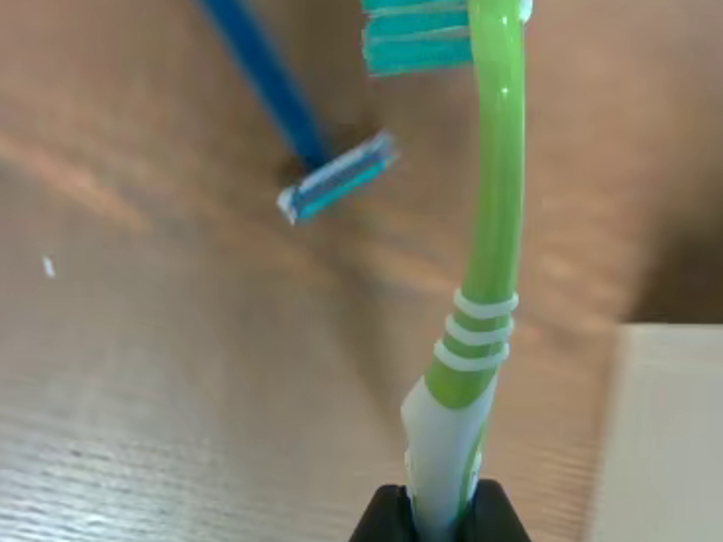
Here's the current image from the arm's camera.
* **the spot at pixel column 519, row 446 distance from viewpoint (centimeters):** 26.0
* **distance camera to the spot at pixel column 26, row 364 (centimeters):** 22.1
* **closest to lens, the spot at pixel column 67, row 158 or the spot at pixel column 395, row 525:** spot at pixel column 395, row 525
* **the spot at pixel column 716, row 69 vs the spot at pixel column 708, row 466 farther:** spot at pixel column 716, row 69
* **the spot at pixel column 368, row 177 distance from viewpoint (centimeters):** 25.4
